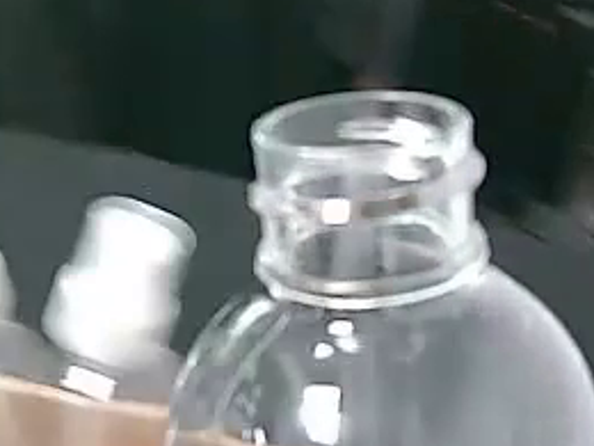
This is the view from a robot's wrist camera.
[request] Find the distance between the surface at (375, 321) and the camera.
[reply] 12.5 cm.
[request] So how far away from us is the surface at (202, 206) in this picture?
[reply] 49.7 cm.
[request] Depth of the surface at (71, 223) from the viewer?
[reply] 48.6 cm.
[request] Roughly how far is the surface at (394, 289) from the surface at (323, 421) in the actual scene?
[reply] 1.8 cm.
